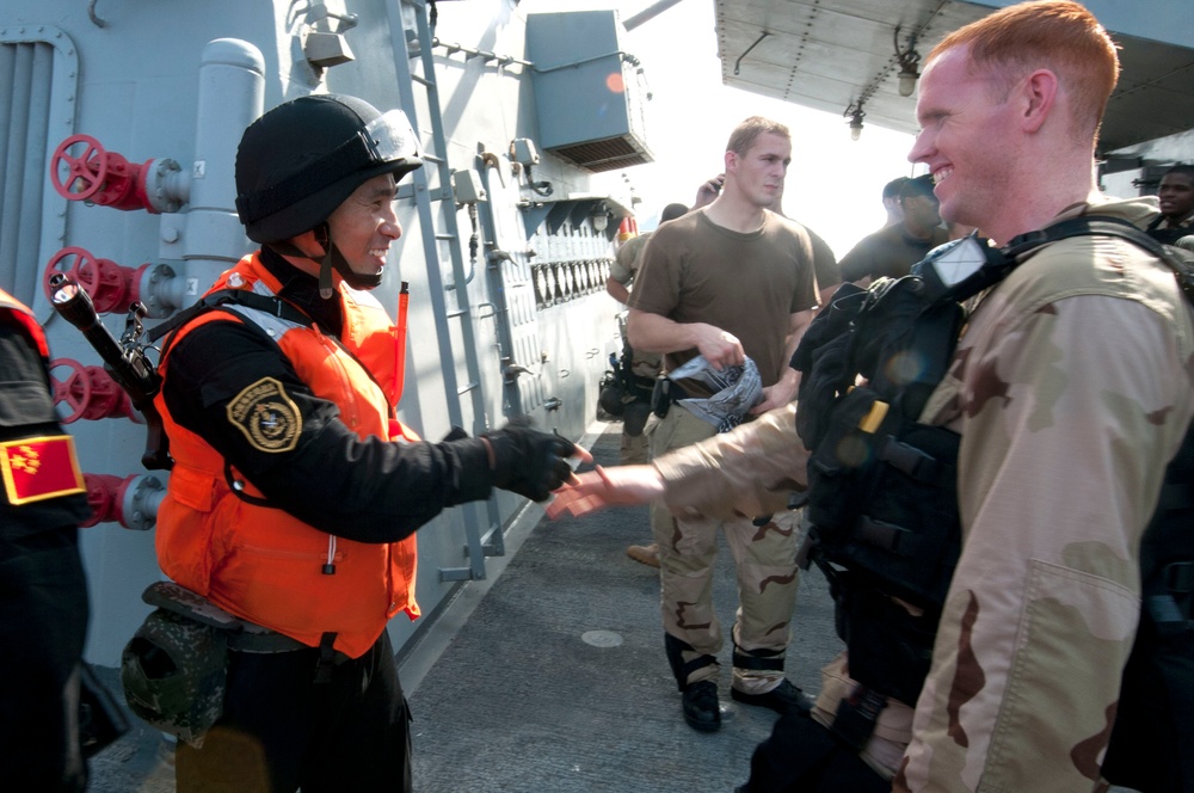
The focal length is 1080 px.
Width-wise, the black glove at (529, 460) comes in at 12 cm.
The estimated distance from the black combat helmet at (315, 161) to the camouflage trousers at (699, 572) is 165 cm.
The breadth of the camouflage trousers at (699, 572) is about 39 cm.
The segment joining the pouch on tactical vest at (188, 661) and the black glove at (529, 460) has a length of 66 cm.
